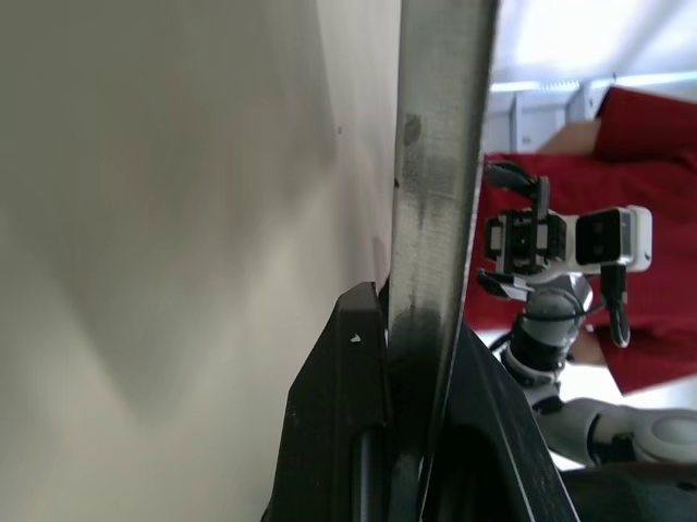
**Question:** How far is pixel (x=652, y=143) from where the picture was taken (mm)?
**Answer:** approx. 841 mm

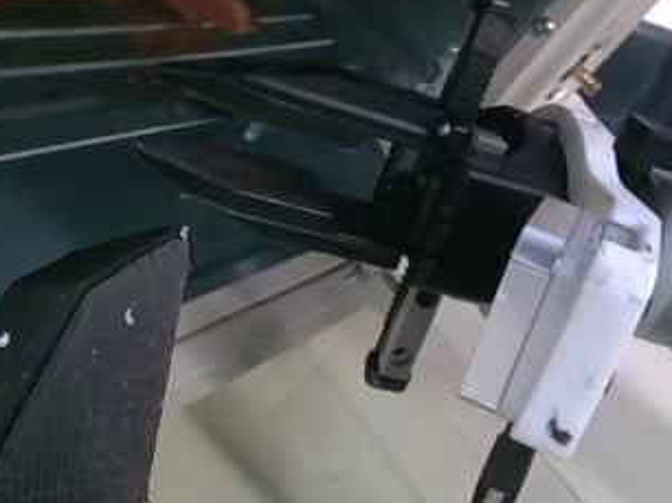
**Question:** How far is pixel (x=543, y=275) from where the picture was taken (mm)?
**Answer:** approx. 174 mm

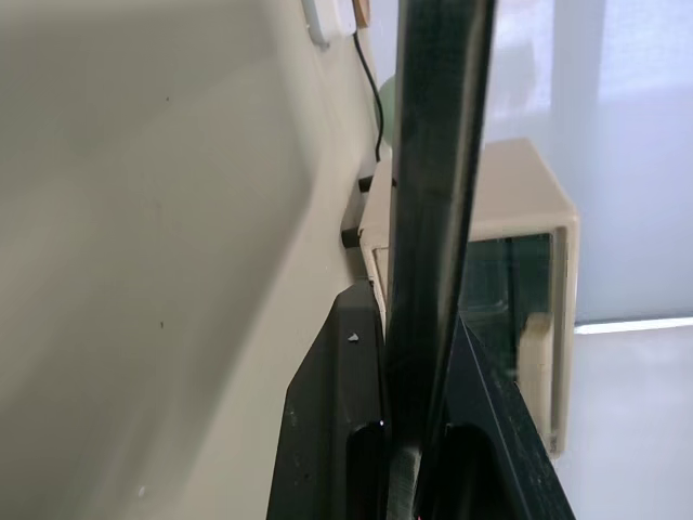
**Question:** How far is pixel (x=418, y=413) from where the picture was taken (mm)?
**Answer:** approx. 63 mm

